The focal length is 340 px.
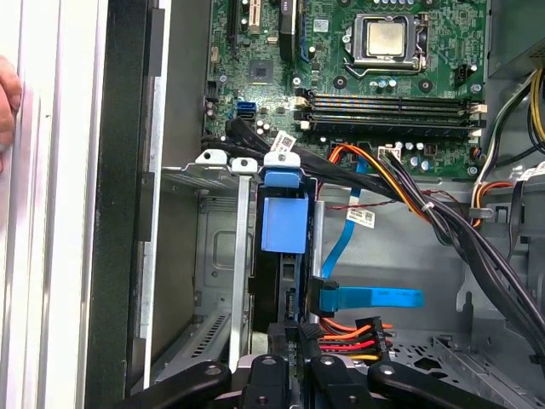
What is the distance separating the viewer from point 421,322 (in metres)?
0.313

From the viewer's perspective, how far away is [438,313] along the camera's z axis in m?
0.311

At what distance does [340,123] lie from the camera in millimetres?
271

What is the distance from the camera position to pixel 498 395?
0.204 meters

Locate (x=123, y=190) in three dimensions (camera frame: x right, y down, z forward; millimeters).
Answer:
(-66, -8, 150)

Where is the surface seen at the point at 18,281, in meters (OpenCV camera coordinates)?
(-0.255, 0.073, 0.337)

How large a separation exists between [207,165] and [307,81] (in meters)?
0.177

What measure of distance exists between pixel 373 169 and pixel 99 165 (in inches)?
7.59

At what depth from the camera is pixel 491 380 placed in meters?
0.239

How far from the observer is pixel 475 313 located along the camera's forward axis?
0.252 meters

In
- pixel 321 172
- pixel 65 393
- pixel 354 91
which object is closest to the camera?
pixel 321 172

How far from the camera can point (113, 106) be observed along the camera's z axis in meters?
0.150

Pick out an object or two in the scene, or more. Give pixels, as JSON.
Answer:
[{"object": "blue data cable", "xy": [375, 296]}, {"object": "orange-red power plug", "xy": [345, 331]}]

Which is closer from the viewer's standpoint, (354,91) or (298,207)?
(298,207)

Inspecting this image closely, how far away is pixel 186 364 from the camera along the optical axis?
7.85 inches

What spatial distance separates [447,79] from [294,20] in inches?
6.05

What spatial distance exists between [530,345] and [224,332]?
194mm

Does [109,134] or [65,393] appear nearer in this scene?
[109,134]
